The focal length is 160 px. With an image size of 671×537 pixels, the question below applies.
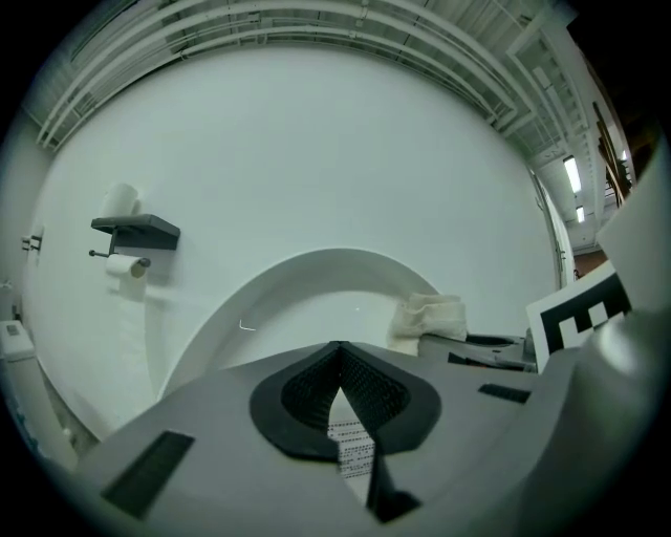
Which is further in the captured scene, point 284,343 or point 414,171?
point 414,171

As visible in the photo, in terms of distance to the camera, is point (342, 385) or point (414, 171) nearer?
point (342, 385)

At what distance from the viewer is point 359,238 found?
309 mm

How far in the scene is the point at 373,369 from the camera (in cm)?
6.7

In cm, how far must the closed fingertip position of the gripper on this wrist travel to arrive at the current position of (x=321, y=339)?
5.8

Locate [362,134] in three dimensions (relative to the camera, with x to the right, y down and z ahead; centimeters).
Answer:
(7.5, -39.8, 38.9)

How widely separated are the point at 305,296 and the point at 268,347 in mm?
66

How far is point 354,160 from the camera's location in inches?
13.89

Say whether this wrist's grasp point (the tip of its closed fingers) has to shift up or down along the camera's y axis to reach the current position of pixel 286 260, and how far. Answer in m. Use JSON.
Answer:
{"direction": "up", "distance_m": 0.059}

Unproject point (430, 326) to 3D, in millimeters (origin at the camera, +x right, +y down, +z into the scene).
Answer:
(98, 62, 146)

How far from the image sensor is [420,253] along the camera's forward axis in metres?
0.343

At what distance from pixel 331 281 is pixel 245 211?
22.0cm

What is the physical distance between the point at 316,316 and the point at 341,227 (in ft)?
0.637

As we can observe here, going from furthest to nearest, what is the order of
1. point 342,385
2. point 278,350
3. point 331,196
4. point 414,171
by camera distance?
point 414,171 > point 331,196 > point 278,350 > point 342,385

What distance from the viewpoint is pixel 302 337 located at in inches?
6.05

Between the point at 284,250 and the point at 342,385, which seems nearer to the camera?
the point at 342,385

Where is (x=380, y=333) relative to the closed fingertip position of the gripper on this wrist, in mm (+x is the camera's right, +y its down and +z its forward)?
(43, 24, 66)

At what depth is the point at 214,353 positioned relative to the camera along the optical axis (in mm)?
117

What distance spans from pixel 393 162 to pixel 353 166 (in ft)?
0.453

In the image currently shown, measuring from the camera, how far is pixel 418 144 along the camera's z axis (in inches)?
17.44

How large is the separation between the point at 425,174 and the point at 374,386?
0.551m

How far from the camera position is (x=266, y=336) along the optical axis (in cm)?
14.4

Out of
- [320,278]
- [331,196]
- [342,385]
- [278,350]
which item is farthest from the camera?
[331,196]

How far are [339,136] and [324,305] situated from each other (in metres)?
0.449

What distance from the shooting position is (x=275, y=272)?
0.450 ft

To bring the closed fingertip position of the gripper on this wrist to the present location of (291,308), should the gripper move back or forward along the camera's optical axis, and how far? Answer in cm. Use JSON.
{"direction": "forward", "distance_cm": 5.1}

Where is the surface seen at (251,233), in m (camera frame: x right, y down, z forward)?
(-0.152, -0.061, 0.257)
